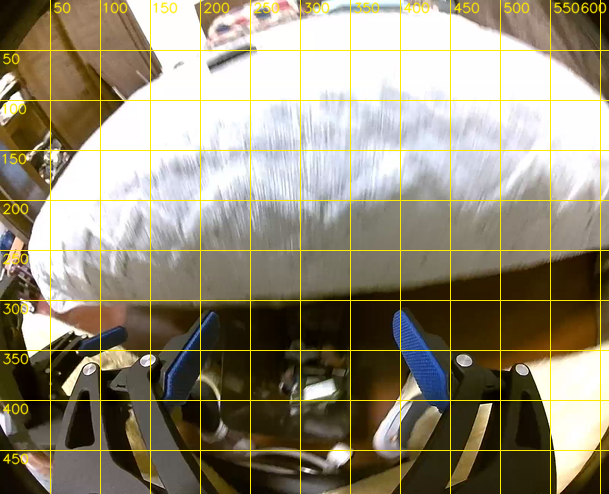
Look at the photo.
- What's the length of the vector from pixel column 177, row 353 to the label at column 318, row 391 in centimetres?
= 44.5
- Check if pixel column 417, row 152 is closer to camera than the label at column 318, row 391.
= Yes.
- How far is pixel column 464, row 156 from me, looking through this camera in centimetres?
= 10.1
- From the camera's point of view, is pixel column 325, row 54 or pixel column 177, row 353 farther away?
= pixel column 325, row 54
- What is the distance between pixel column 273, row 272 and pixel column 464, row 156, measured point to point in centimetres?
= 16.0
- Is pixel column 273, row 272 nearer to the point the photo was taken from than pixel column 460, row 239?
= No.
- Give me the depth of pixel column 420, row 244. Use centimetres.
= 14.8
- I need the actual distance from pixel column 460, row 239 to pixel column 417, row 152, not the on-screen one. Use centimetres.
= 7.1
